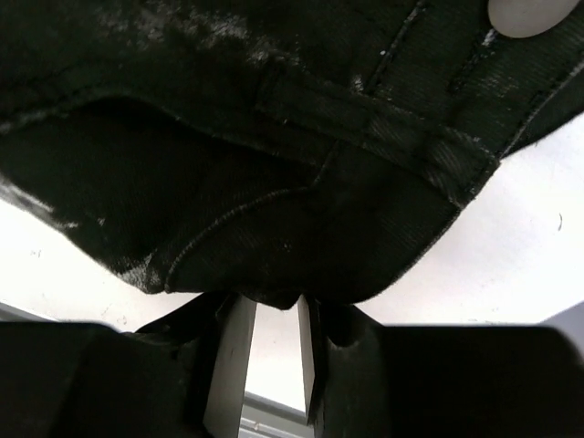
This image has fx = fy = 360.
The dark waistband near x=275, y=137 — depth? (in centimeters) A rough figure will do. Tell me briefly.
Depth: 11 cm.
Can you tell how far the point at x=328, y=57 is from the camera? (in centimeters) A rough figure will do. Answer in a sentence.
I'd estimate 10 cm.
Kindly provide the distance between the point at x=527, y=63 and the dark waistband near x=275, y=137. (in centimeters) A rough figure will do. Answer in a sentence.
They're about 7 cm apart.
Now find how far the point at x=328, y=57 is from the point at x=326, y=249. (in centimeters) A rough figure will do. Answer in a sentence.
My estimate is 6 cm.
how about the point at x=109, y=94, is it farther than 7 cm from the camera
Return a boolean.
true
Estimate how far from the lens the point at x=229, y=160 is. (in centimeters) A rough figure will do. Tell me briefly.
About 11 cm from the camera.
Distance between the point at x=499, y=61 and the point at x=229, y=160 please
(in centimeters) A rough figure will do. Tell me briefly.
About 8 cm.
Is it the case that the point at x=527, y=63 is closer to the camera than the point at x=183, y=403? Return a boolean.
false
